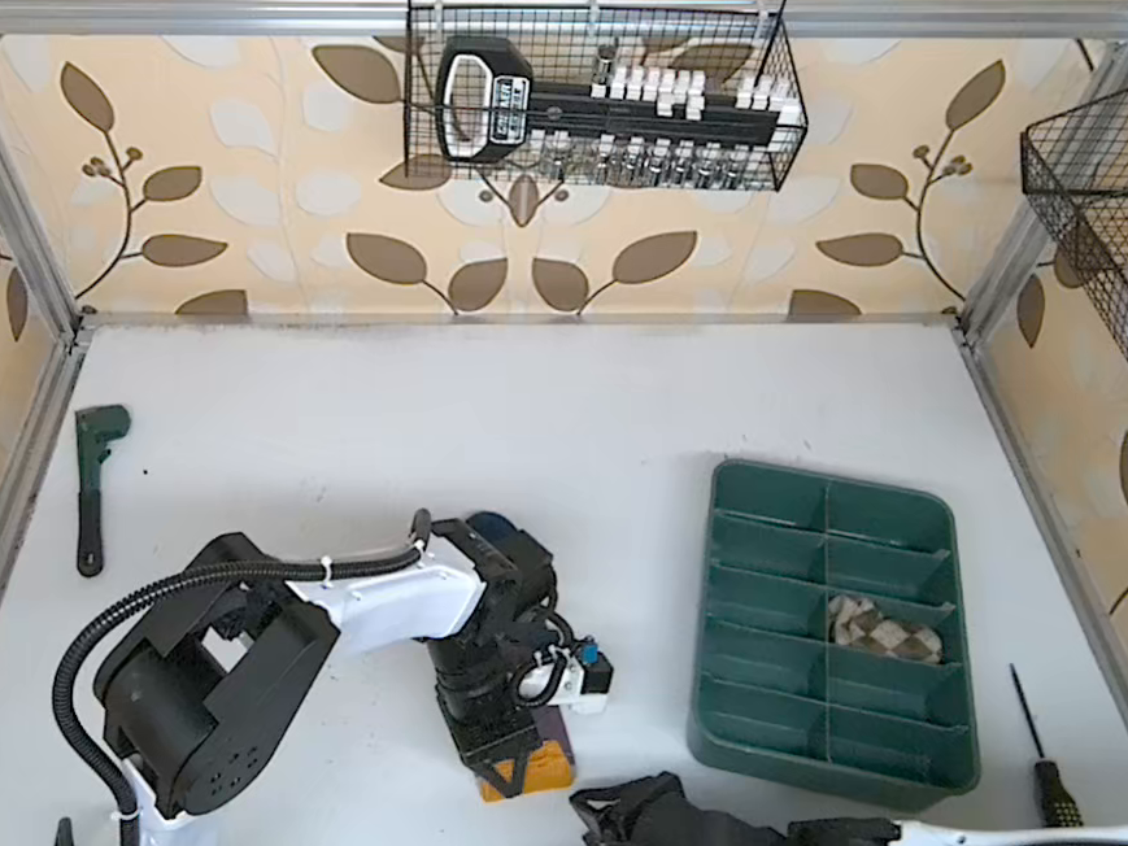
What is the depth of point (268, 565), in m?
0.543
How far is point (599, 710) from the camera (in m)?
0.825
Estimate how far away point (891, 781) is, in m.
0.765
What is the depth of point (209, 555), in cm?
53.6
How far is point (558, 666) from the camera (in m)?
0.793
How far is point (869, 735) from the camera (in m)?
0.894
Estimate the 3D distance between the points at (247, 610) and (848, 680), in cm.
62.4
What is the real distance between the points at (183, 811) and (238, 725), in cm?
5.5
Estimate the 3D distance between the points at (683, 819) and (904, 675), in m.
0.394
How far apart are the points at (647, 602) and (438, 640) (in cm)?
35.5
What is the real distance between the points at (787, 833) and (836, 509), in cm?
41.3
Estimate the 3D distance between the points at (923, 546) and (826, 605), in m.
0.127
